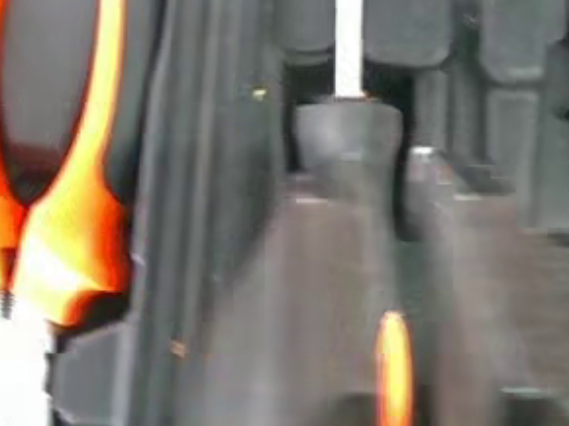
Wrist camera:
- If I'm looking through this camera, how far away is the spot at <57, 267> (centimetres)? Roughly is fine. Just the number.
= 15
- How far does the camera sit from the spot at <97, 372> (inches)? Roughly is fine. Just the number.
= 6
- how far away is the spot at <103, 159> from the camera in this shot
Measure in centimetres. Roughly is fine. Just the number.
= 15
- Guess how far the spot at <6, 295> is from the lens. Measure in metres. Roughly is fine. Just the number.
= 0.15
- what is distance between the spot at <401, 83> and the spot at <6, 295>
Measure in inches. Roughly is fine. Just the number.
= 3
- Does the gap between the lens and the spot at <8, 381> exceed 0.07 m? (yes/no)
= Yes
